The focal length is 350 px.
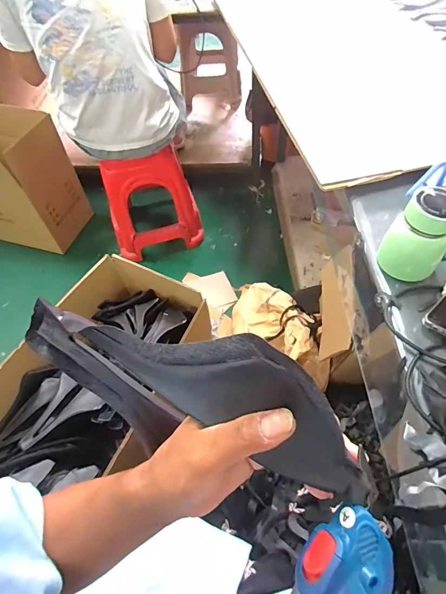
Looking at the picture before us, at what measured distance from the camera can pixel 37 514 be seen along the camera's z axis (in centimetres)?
28.1

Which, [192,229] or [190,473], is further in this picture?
[192,229]

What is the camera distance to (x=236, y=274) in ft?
5.57

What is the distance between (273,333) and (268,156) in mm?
1188

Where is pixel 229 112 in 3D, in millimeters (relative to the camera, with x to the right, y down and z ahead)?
(41, -1214, 2305)

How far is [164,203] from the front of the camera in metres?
1.96

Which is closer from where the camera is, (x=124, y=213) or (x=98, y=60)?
(x=98, y=60)

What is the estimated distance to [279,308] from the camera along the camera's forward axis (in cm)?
113.7

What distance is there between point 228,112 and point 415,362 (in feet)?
7.43

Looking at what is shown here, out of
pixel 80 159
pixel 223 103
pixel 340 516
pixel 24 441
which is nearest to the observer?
pixel 340 516

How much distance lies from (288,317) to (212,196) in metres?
1.16

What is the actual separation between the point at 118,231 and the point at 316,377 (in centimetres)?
110.8

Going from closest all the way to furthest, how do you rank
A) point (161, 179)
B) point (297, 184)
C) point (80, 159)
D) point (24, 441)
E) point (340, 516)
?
point (340, 516)
point (24, 441)
point (161, 179)
point (297, 184)
point (80, 159)

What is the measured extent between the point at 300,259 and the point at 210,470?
131.0 centimetres

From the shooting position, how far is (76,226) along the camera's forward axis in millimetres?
1918

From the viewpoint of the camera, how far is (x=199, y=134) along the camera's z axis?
2.15m

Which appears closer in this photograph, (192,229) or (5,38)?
(5,38)

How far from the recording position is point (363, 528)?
0.619 feet

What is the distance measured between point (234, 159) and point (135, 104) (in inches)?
33.93

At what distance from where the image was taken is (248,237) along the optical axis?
182.5 cm

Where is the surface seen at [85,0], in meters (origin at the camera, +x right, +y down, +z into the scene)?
(-0.373, -0.807, 0.954)

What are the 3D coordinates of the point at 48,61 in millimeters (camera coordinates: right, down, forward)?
(-529, -712, 1063)

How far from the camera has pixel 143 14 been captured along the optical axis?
101.3 cm
